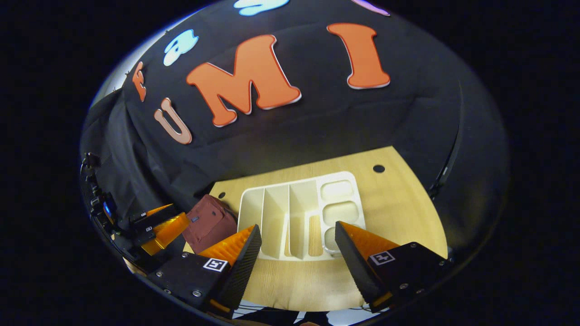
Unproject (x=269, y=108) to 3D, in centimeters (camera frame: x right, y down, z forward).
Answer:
(-7.1, -22.4, 45.5)

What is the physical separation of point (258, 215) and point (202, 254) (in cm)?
45.6

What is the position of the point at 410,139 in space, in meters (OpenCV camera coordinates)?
(0.571, -0.149, 0.502)

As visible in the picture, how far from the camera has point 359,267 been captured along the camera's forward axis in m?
0.066

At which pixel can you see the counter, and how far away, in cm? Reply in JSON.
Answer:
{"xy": [398, 199], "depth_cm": 40.7}

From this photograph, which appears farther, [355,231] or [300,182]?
[300,182]

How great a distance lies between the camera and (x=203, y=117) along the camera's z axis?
0.485 metres

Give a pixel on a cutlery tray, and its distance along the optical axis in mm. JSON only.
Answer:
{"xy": [277, 203], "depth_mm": 489}

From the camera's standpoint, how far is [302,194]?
1.456 feet

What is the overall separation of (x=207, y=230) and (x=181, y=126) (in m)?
0.544

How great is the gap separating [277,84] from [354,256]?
47.5 centimetres

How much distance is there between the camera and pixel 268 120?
0.497 metres

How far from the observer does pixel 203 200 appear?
0.595 m

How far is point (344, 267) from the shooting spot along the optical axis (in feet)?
0.990

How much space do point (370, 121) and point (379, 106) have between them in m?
0.080

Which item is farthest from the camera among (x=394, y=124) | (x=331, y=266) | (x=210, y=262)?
(x=394, y=124)

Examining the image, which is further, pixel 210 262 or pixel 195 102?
pixel 195 102

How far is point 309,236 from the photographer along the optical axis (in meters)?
0.436

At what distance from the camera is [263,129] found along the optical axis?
0.535 meters

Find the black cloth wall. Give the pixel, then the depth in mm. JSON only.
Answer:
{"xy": [316, 131], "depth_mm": 539}

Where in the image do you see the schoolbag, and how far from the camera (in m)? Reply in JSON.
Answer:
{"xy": [208, 222], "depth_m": 0.499}
